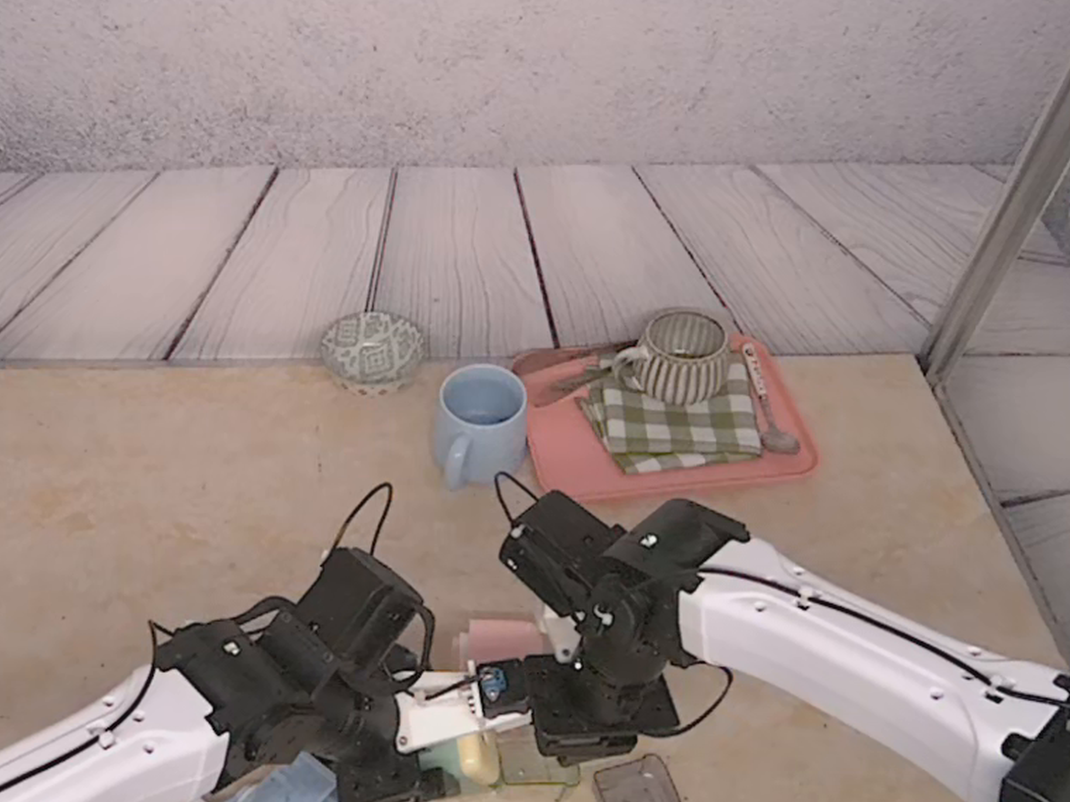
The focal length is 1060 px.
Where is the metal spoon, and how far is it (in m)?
(778, 444), 1.144 m
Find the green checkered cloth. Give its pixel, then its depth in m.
(640, 434), 1.147 m
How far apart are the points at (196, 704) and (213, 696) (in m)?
0.010
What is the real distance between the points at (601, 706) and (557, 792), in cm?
12.2
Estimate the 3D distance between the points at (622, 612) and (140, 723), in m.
0.272
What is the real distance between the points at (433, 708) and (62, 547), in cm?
53.6
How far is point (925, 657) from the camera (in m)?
0.508
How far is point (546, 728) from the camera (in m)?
0.727
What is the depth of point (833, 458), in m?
1.139
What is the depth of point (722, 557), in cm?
59.3
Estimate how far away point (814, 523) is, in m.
1.102
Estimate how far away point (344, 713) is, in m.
0.661
